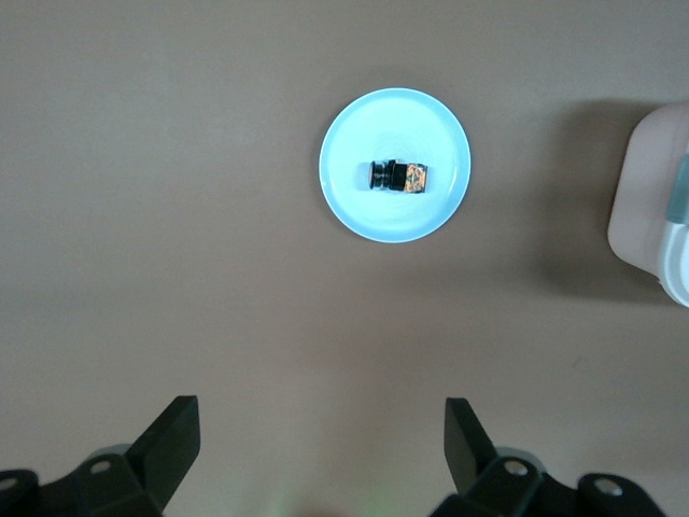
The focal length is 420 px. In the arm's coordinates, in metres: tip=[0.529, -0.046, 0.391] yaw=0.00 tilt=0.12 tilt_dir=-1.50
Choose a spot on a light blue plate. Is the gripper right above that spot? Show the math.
Light blue plate: at (401, 124)
Going straight down, the gripper lands at: (337, 248)
Offset right in the image ≈ 0.082 m
Offset up in the image ≈ 0.156 m
Image right, in the arm's axes = (cos(yaw), sin(yaw)) = (cos(0.00), sin(0.00)) = (1.000, 0.000)
Image up, in the arm's axes = (-sin(yaw), cos(yaw)) = (0.000, 1.000)
Move = offset right × image right + offset up × image up = 0.082 × (1.000, 0.000) + 0.156 × (0.000, 1.000) = (0.082, 0.156) m
Target = tip + move = (0.529, -0.046) + (0.082, 0.156) = (0.611, 0.110) m
Distance to move = √(0.082² + 0.156²) = 0.176 m
Lined up (within 0.02 m)? 0.176 ≥ 0.02, so no
